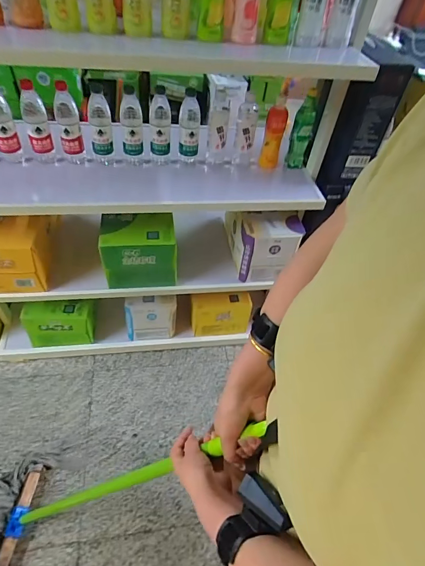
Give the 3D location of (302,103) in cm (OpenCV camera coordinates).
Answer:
(27.5, -54.9, 109.0)

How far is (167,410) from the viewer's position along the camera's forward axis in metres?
1.413

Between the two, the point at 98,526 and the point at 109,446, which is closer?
the point at 98,526

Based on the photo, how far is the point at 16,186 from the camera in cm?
109.9

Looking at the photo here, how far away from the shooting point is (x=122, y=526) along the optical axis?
1.150m

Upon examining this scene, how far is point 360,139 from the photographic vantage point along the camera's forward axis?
3.458ft

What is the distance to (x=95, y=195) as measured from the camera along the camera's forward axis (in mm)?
1206

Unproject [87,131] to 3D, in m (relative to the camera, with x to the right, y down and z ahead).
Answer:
(-0.361, -0.439, 1.031)

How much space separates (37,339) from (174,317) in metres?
0.548

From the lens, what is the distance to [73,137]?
1028 mm

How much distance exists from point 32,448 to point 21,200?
2.855ft

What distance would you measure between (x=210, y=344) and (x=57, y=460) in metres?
0.732

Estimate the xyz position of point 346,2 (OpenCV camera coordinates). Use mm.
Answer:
(321, -671, 853)

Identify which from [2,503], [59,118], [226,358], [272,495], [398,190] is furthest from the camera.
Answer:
[226,358]

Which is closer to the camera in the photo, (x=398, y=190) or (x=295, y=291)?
(x=398, y=190)

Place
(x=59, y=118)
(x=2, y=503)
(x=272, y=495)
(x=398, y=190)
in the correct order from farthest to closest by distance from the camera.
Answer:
1. (x=2, y=503)
2. (x=59, y=118)
3. (x=272, y=495)
4. (x=398, y=190)

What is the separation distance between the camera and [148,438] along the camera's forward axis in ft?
4.383

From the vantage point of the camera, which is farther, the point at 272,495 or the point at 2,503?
the point at 2,503

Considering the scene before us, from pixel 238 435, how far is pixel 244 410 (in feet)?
0.129

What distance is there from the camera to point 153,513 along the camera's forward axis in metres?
1.182

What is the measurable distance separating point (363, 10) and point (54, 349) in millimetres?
1528

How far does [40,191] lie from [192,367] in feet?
2.987

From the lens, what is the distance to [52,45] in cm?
82.5
